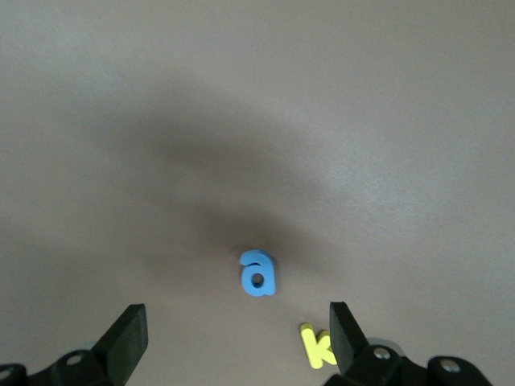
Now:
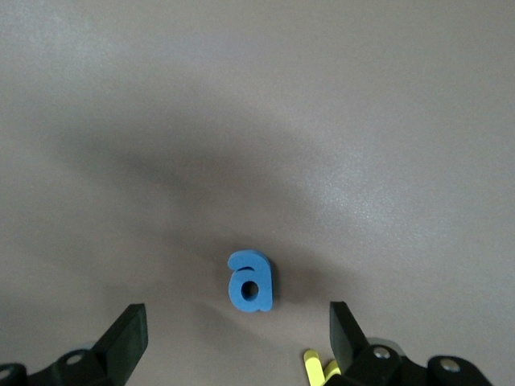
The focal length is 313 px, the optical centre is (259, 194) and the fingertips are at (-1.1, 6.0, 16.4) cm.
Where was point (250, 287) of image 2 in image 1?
[258, 278]
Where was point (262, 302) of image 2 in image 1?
[267, 289]
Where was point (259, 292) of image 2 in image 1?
[265, 281]
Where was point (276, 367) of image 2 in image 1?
[280, 336]
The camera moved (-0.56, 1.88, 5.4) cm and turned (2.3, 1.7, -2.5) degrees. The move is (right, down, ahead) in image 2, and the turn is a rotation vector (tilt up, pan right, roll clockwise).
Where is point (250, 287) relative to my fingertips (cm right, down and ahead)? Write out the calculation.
Match in image 1: (258, 278)
Lens distortion: small
With the camera's turn undone = (258, 278) rotated by (-2.3, -1.7, 2.5) degrees = (245, 291)
Disparity in x = 245 - 250 = -5 px, too small to triangulate
Estimated depth ~ 17.4 cm
Right of the camera = (x - centre x) * depth / focal length = (250 - 259) * 17.4 / 313 = -0.5 cm
Down from the camera = (y - centre y) * depth / focal length = (287 - 194) * 17.4 / 313 = 5.2 cm
From the fingertips = (right, down, depth) - fingertips = (-0.5, 5.2, 17.4) - (-1.1, 6.0, 16.4) = (0.6, -0.8, 1.0) cm
Would closing now pinch that exact spot? maybe
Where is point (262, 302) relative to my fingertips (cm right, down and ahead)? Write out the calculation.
Match in image 1: (267, 289)
Lens distortion: small
With the camera's turn undone = (267, 289) rotated by (-2.3, -1.7, 2.5) degrees = (253, 303)
Disparity in x = 253 - 262 = -9 px, too small to triangulate
Estimated depth ~ 16.8 cm
Right of the camera = (x - centre x) * depth / focal length = (262 - 259) * 16.8 / 313 = 0.2 cm
Down from the camera = (y - centre y) * depth / focal length = (302 - 194) * 16.8 / 313 = 5.8 cm
From the fingertips = (right, down, depth) - fingertips = (0.2, 5.8, 16.8) - (-1.1, 6.0, 16.4) = (1.3, -0.2, 0.4) cm
Would closing now pinch that exact spot? yes
